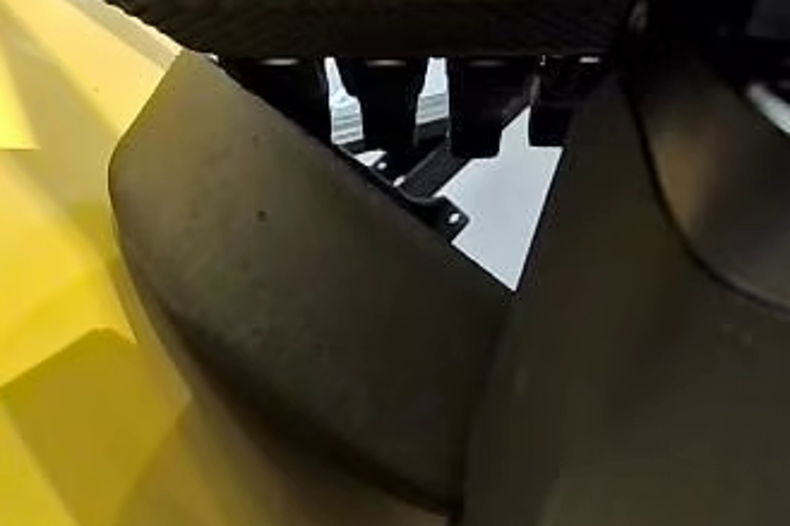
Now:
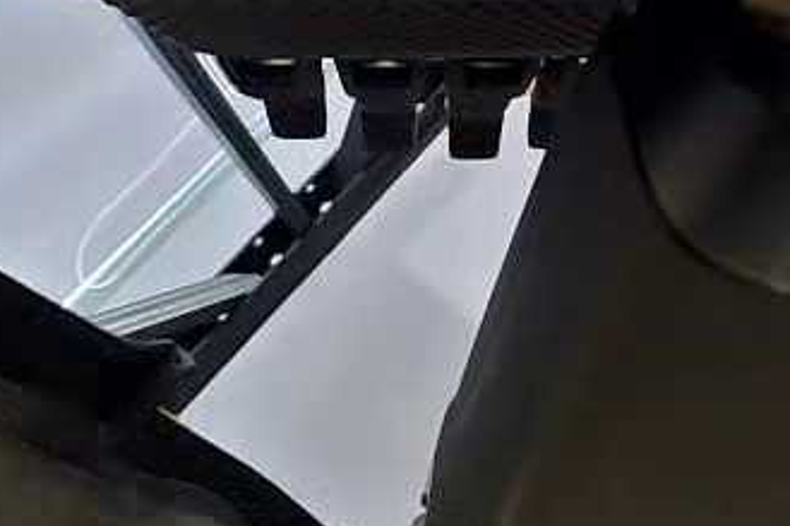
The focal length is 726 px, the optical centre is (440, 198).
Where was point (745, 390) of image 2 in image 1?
on the gripper
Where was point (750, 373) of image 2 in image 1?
on the gripper
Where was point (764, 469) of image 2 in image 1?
on the gripper
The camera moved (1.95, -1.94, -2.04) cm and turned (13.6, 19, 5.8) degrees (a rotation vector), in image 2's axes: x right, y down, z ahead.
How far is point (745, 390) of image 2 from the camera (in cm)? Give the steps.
Same point in image 1: it moves with the camera, so can't triangulate
Depth by eye ≈ 5.9 cm
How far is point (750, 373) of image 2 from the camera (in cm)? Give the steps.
Same point in image 1: it moves with the camera, so can't triangulate
Depth by eye ≈ 5.8 cm
